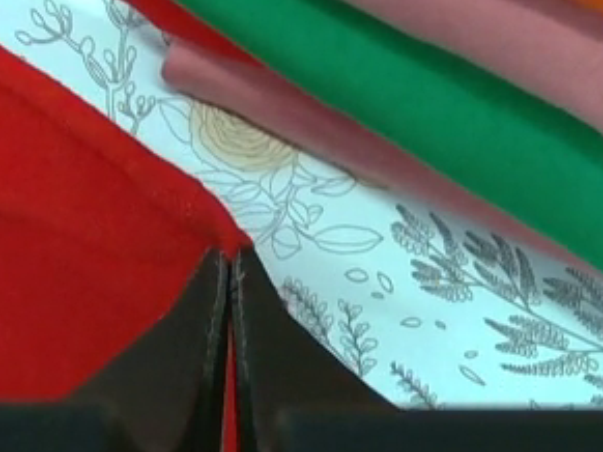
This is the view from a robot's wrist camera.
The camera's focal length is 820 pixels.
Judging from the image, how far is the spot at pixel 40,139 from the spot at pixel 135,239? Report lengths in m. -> 0.038 meters
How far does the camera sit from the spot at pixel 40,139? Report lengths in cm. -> 21.3 centimeters
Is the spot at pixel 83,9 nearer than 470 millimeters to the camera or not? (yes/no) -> Yes
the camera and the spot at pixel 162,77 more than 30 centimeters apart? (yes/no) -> No
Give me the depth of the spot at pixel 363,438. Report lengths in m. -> 0.034 meters
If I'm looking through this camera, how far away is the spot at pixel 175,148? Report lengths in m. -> 0.245 meters
